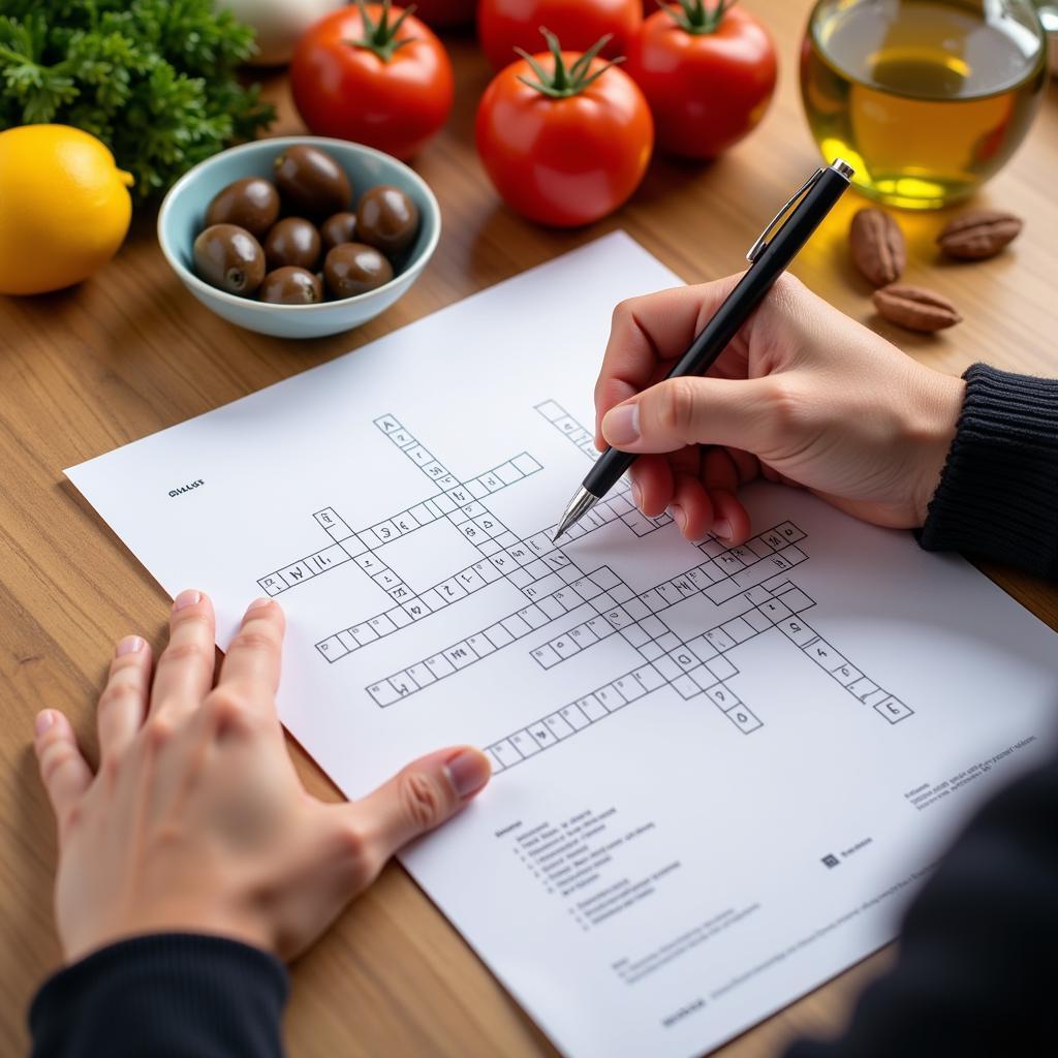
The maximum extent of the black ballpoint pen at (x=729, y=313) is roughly 16cm.
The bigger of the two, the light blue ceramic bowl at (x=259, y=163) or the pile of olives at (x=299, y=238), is the light blue ceramic bowl.
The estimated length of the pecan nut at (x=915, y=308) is 3cm.
